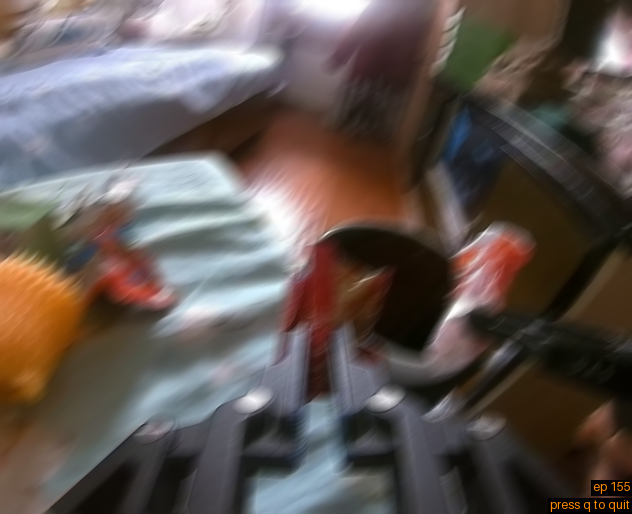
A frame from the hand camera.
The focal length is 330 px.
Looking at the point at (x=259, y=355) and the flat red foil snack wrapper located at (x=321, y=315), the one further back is the point at (x=259, y=355).
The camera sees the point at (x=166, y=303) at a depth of 8.7 inches.
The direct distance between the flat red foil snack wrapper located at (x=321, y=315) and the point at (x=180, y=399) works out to 4.5 inches.
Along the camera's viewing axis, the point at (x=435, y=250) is 16.3 inches out.
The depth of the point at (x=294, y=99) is 98.5 inches.
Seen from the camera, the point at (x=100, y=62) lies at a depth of 33.6 inches.
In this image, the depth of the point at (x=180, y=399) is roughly 6.8 inches.
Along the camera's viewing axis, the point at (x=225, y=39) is 63.0 inches out.
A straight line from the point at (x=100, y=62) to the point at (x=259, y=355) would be 48.9 inches long.
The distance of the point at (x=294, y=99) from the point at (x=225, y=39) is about 38.2 inches.
